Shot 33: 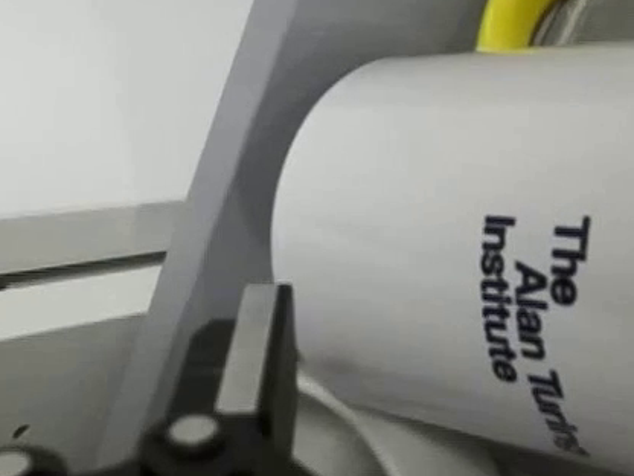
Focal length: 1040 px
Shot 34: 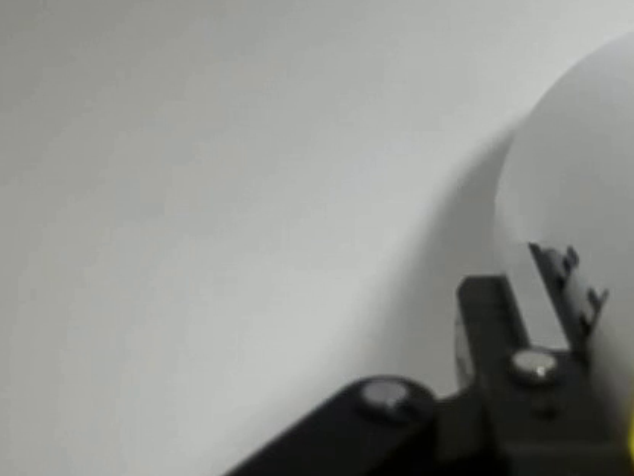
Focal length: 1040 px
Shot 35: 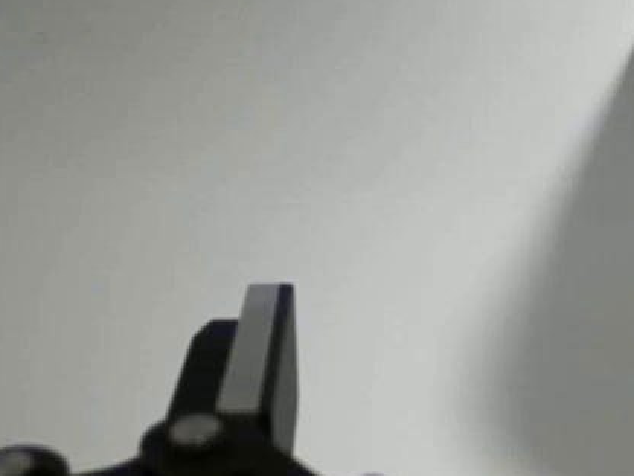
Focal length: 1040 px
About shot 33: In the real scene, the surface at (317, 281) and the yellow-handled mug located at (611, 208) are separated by 7.0 cm, point to point.
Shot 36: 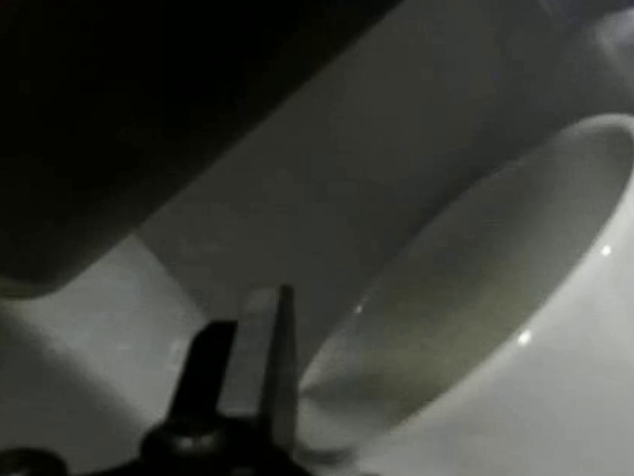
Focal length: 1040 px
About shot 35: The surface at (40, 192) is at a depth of 30.9 cm.
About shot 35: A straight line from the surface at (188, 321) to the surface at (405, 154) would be 8.4 cm long.
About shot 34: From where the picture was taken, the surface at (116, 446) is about 26.6 cm away.
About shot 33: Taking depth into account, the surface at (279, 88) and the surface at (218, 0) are 23.6 cm apart.
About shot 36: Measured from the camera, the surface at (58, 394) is 21.0 cm away.
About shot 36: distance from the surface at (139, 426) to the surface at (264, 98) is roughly 9.2 cm
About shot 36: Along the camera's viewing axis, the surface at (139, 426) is 20.9 cm out.
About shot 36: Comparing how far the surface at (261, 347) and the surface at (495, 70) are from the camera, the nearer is the surface at (261, 347).
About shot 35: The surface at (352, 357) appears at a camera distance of 31.6 cm.
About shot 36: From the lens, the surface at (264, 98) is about 14.2 cm away.
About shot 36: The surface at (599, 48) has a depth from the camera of 18.5 cm.
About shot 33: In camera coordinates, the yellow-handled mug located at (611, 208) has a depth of 15.9 cm.
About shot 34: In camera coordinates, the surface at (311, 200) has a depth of 23.7 cm.
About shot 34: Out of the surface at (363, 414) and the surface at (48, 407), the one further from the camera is the surface at (48, 407).
